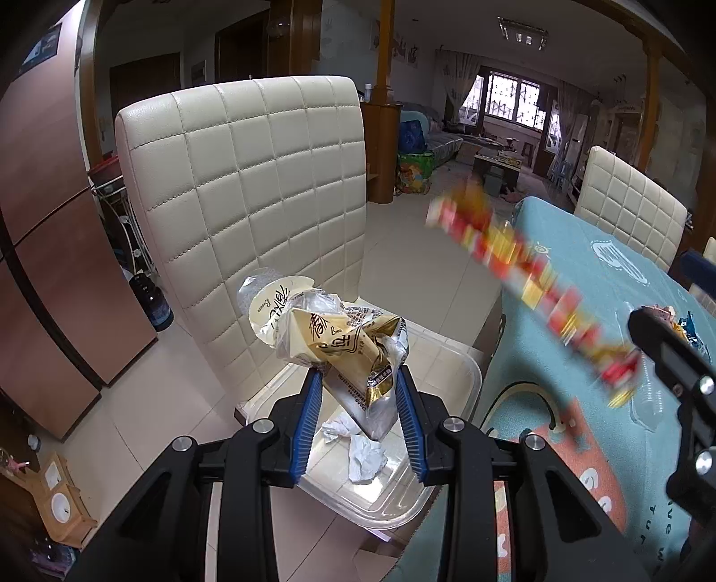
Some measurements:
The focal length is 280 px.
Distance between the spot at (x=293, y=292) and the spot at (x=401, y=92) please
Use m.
Best guess: 4.577 m.
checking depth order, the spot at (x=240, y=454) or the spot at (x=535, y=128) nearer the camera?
The spot at (x=240, y=454), I think.
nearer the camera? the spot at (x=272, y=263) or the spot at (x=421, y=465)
I'd say the spot at (x=421, y=465).
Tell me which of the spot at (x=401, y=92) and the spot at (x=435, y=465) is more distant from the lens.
The more distant is the spot at (x=401, y=92).
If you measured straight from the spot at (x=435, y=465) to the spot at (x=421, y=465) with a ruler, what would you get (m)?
About 0.005 m apart.
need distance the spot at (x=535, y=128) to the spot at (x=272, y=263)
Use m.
Around 6.020 m.
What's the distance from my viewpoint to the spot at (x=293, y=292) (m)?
Close to 0.134 m.
